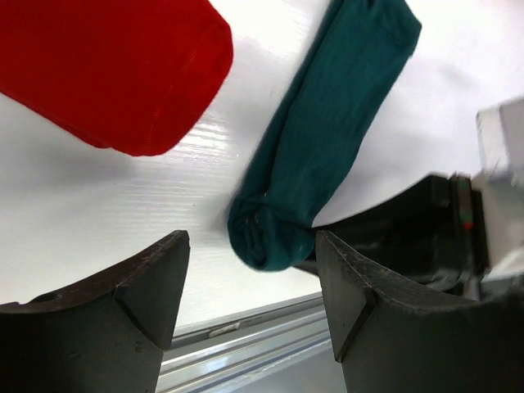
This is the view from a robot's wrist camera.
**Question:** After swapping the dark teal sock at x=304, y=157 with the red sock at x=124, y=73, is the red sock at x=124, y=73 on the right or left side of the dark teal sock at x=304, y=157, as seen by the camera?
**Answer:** Right

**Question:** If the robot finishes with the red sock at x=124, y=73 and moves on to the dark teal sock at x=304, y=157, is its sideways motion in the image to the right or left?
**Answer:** Right

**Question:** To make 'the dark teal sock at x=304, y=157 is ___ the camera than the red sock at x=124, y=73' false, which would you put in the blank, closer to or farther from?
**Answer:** Closer to

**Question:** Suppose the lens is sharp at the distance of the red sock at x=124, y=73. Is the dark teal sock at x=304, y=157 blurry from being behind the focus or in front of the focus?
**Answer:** Behind the focus

